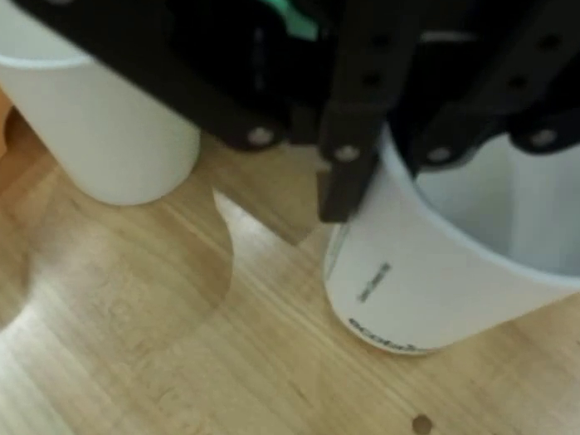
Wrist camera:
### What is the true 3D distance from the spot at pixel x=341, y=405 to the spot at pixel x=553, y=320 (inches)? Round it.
3 inches.

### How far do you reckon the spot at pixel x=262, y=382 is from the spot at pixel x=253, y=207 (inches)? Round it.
3 inches.

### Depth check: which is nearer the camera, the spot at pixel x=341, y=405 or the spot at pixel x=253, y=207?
The spot at pixel x=341, y=405.

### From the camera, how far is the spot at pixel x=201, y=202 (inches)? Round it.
10 inches.

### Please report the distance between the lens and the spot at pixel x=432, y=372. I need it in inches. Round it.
9 inches.

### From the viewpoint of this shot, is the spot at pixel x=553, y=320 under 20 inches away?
Yes.

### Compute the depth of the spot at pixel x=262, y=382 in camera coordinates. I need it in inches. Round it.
9 inches.

